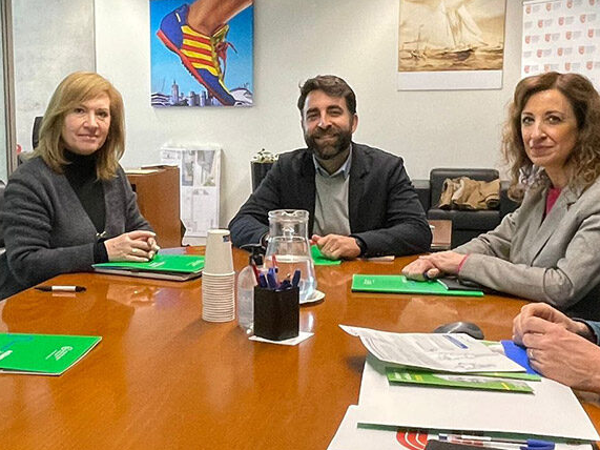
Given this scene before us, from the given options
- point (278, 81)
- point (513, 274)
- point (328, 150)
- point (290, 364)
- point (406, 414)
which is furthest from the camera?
point (278, 81)

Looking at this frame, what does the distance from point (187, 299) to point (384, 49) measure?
19.1 ft

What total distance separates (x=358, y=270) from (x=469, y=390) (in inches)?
48.1

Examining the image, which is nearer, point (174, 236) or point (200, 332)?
point (200, 332)

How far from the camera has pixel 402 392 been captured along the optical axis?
1.37m

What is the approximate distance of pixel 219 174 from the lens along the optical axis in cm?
791

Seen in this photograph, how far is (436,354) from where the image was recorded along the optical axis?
5.08 feet

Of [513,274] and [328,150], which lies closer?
[513,274]

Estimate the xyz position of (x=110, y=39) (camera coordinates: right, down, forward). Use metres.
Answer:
(-1.81, -1.77, 8.04)

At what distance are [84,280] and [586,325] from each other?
4.41ft

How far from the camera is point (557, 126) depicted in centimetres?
249

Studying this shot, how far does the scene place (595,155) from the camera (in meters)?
2.45

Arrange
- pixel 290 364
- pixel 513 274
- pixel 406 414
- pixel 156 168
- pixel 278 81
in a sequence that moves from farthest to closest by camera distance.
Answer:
pixel 278 81 > pixel 156 168 > pixel 513 274 > pixel 290 364 > pixel 406 414

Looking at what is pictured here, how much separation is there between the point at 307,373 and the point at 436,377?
0.23 m

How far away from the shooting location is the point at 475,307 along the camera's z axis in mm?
2119

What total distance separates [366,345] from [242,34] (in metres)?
6.49

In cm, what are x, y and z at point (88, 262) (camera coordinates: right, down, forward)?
(-64, 11, 252)

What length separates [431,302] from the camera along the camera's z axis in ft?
7.10

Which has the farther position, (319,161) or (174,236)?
(174,236)

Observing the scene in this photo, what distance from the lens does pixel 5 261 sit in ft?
8.78

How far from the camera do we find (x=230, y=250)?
1.88 m

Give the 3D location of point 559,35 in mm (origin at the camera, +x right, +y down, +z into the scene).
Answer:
(2081, -1528, 7235)

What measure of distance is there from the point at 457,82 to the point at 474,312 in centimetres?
571
